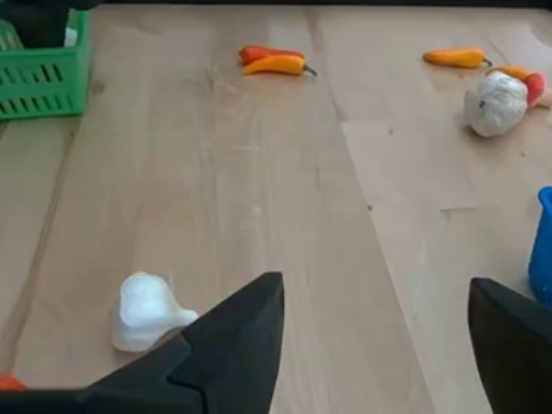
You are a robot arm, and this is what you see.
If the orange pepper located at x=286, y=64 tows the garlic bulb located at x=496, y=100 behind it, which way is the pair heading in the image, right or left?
left

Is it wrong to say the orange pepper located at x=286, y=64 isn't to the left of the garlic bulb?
yes

